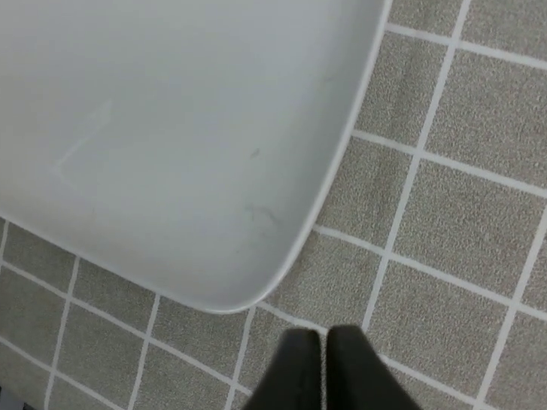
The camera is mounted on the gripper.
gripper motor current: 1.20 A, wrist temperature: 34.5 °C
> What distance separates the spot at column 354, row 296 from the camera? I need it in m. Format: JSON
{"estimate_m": 0.273}
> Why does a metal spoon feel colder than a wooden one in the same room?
Metal conducts heat away from your hand faster than wood does.
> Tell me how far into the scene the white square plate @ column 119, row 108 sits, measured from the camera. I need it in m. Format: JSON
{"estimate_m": 0.312}
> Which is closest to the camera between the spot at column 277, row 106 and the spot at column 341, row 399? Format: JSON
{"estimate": "spot at column 341, row 399"}
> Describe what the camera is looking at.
A smooth white dish or tray with a rounded corner fills the upper left of the view. It sits on a grey surface crossed by a grid of white lines. The dark tips of the gripper show at the bottom edge.
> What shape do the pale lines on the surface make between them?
Squares in a grid
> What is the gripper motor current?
The gripper motor current is 1.20 A.
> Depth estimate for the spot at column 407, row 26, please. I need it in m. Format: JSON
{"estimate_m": 0.253}
